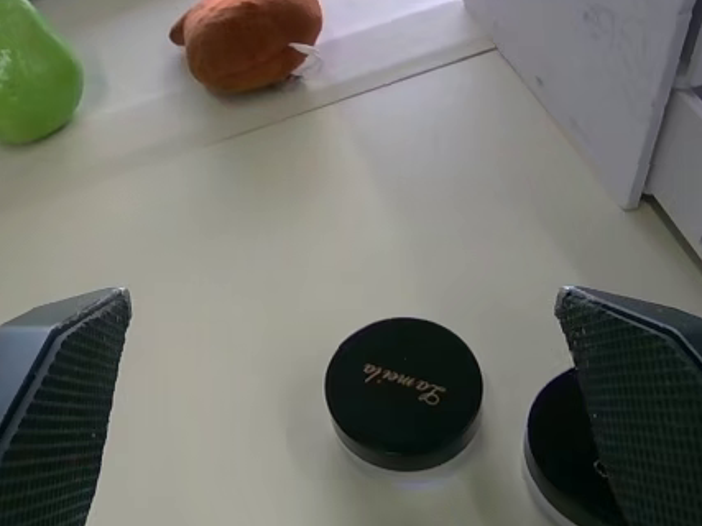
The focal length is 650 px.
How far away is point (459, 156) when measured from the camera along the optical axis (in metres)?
0.323

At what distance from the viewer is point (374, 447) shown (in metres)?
0.211

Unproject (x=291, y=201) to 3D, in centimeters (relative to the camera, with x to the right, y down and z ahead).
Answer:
(-3.0, -3.1, 31.9)

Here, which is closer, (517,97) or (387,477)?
(387,477)

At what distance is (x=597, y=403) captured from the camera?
0.096 metres

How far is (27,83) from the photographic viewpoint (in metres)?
0.352

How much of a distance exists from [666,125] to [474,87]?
4.83 inches

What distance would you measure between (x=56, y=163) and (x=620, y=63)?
0.302 meters

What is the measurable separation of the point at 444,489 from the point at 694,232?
0.457 ft

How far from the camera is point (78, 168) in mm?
364

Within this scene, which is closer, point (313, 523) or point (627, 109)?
point (313, 523)

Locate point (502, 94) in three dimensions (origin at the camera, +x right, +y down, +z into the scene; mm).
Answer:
(80, -90, 350)

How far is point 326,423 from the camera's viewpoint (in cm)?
23.8

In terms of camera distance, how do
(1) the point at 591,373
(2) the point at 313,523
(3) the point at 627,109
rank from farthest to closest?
(3) the point at 627,109 > (2) the point at 313,523 > (1) the point at 591,373

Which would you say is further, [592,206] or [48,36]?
[48,36]

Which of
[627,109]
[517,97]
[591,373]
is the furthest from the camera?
[517,97]

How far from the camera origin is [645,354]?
0.083m

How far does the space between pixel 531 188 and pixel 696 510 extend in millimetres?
242

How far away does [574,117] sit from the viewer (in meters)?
0.311

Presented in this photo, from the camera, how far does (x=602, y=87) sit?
278 mm

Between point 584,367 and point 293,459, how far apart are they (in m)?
0.151

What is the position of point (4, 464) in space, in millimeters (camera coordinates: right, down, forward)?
(-32, 19, 57)

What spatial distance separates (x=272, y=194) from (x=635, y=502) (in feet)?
0.850
